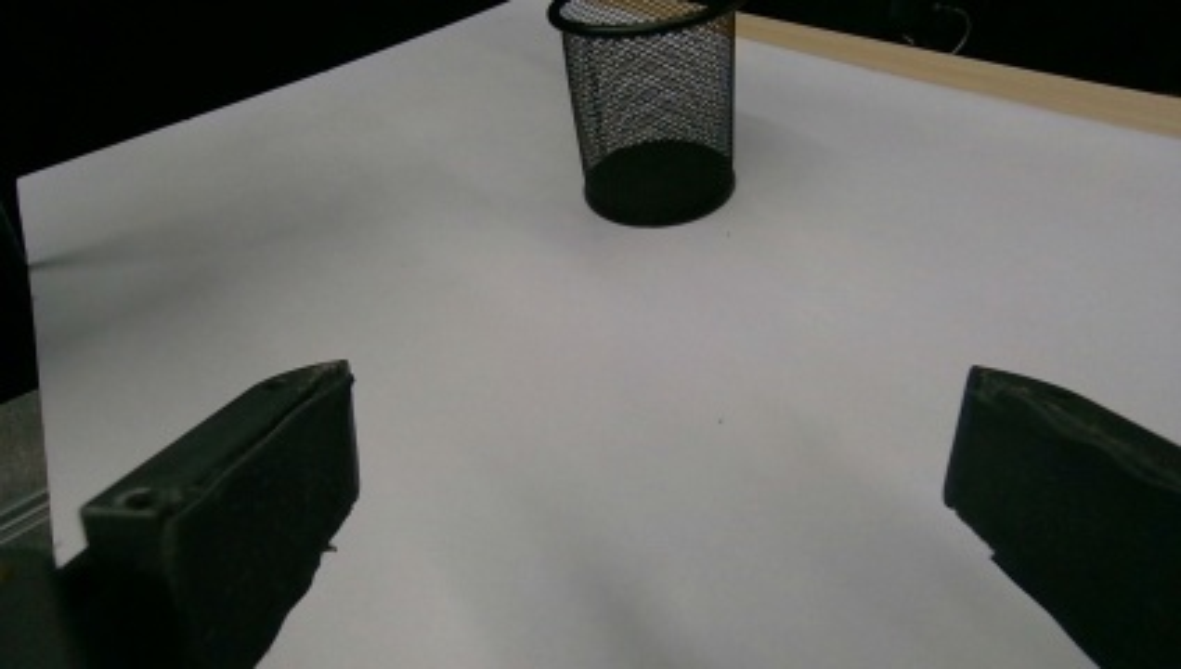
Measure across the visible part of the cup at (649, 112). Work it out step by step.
Physical span ≈ 7.6 cm
Edges: (575, 112), (733, 112)
Apparent span = 733 - 575 = 158 px
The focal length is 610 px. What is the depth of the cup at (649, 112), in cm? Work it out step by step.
Distance = focal length · physical span / apparent span = 610 · 7.6 / 158 = 29.3 cm
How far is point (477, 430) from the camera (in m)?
0.23
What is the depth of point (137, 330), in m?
0.31
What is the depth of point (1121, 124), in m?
0.31
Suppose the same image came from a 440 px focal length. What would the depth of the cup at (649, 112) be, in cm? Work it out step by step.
Distance = focal length · physical span / apparent span = 440 · 7.6 / 158 = 21.2 cm
